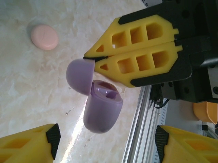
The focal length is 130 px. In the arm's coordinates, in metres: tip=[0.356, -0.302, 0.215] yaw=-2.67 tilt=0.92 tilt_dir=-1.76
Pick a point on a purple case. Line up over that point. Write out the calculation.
Purple case: pixel (102, 110)
Where the gripper would land: (40, 119)
Gap right in the image: about -0.014 m, ignoring height (the point only appears right of the landing spot because of the viewpoint)
Gap up in the image: about 0.014 m
Image right, in the arm's axes = (cos(yaw), sin(yaw)) = (cos(-2.67), sin(-2.67)) = (-0.891, -0.454)
Image up, in the arm's axes = (-sin(yaw), cos(yaw)) = (0.454, -0.891)
Move = gap right * image right + gap up * image up = -0.014 * (-0.891, -0.454) + 0.014 * (0.454, -0.891) = (0.019, -0.006) m
New position = tip + move = (0.356, -0.302) + (0.019, -0.006) = (0.375, -0.308) m
Distance to move = sqrt(0.019^2 + (-0.006)^2) = 0.01992 m
Lined up already (within 0.02 m)? 0.01992 < 0.02, so yes
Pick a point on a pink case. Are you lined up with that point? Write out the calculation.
Pink case: pixel (44, 37)
Where the gripper would land: (40, 119)
Gap right in the image: about -0.013 m, ignoring height (the point only appears right of the landing spot because of the viewpoint)
Gap up in the image: about 0.150 m
Image right, in the arm's axes = (cos(yaw), sin(yaw)) = (cos(-2.67), sin(-2.67)) = (-0.891, -0.454)
Image up, in the arm's axes = (-sin(yaw), cos(yaw)) = (0.454, -0.891)
Move = gap right * image right + gap up * image up = -0.013 * (-0.891, -0.454) + 0.150 * (0.454, -0.891) = (0.080, -0.128) m
New position = tip + move = (0.356, -0.302) + (0.080, -0.128) = (0.436, -0.430) m
Distance to move = sqrt(0.080^2 + (-0.128)^2) = 0.151 m
Lined up (within 0.02 m)? 0.151 >= 0.02, so no
